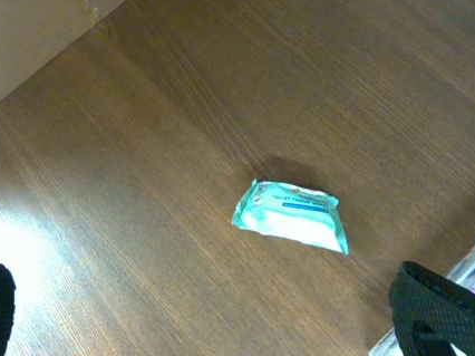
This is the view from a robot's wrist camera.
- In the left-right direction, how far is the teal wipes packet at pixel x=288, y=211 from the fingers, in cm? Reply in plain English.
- The horizontal offset in the image from the tool tip to the teal wipes packet at pixel x=288, y=211 is 7.8 centimeters right.
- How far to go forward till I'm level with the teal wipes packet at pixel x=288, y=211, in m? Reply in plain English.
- The approach depth from the fingertips to the teal wipes packet at pixel x=288, y=211 is about 0.254 meters.
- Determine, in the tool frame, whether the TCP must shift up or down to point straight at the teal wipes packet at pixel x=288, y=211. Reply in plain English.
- To aim directly at the teal wipes packet at pixel x=288, y=211, the end effector must shift, in its own frame, down.
